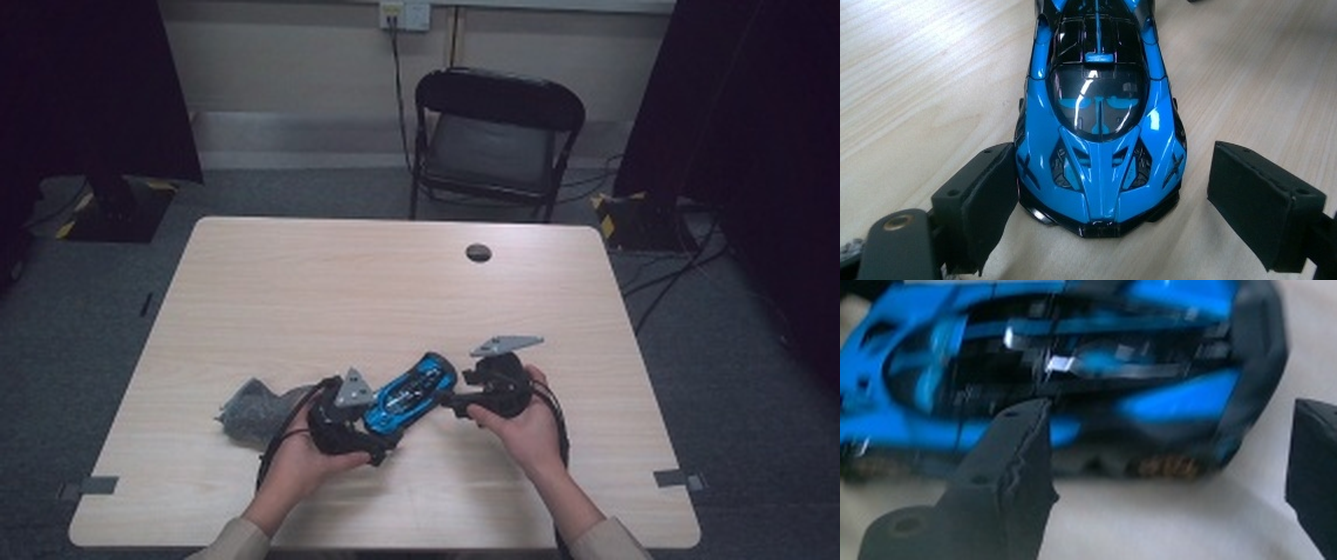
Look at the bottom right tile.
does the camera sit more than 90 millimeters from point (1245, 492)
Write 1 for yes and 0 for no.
1
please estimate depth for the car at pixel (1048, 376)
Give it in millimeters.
136 millimeters.
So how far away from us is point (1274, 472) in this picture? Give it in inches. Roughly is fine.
5 inches.
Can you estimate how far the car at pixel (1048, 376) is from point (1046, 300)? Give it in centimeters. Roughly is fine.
3 centimeters.
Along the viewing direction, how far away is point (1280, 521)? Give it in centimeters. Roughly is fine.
13 centimeters.
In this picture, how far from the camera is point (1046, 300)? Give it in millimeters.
146 millimeters.
